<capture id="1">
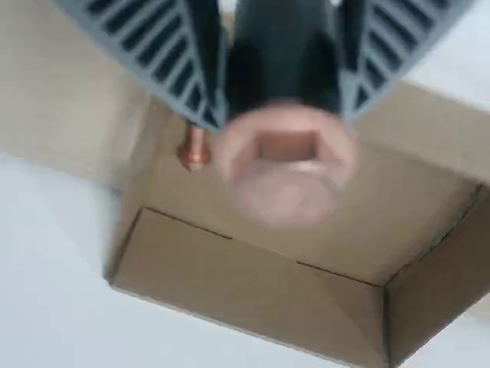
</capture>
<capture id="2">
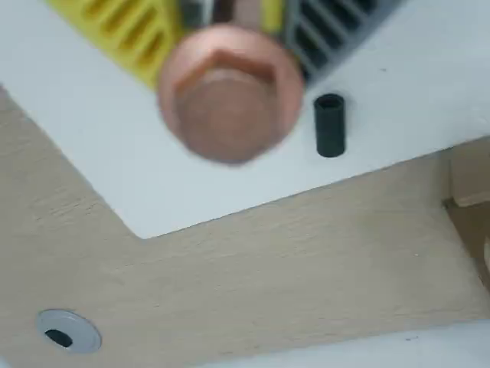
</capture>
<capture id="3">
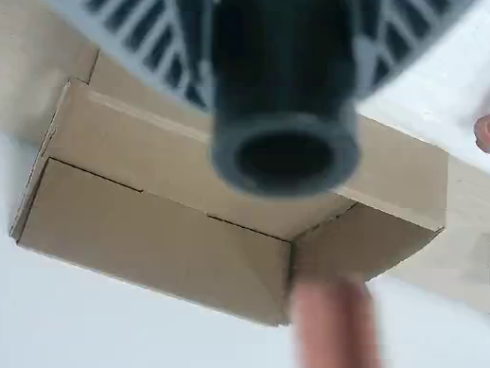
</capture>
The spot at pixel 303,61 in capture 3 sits 9.9 cm from the camera.
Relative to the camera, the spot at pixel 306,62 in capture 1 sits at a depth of 10.3 cm.
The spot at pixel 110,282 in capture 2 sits 37.6 cm from the camera.
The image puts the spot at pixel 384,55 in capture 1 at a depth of 9.7 cm.
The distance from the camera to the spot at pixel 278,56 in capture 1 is 10.3 cm.
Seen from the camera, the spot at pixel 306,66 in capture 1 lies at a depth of 10.2 cm.
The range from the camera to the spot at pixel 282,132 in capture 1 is 9.6 cm.
